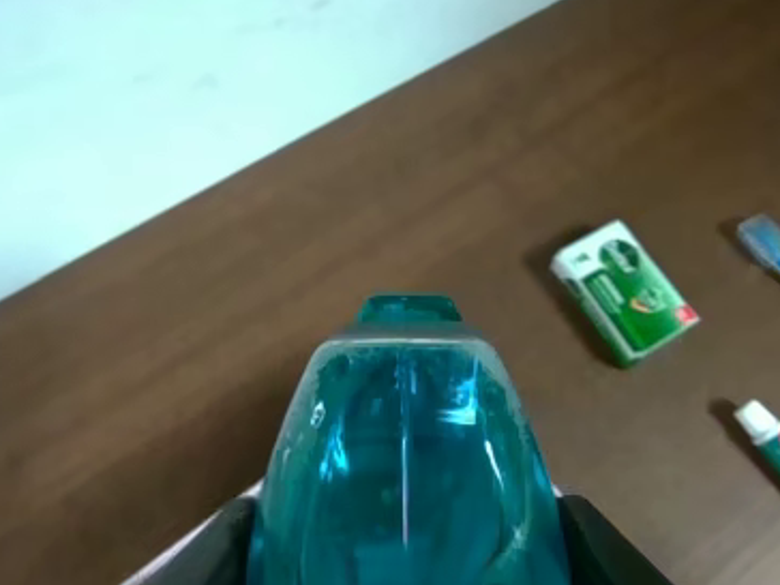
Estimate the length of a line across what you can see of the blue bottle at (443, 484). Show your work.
Physical size ~ 3.4 cm
Endpoints: (264, 484), (549, 484)
Size in pixels = 549 - 264 = 285 px
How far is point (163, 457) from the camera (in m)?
0.437
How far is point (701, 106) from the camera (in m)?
0.560
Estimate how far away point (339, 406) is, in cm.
8.2
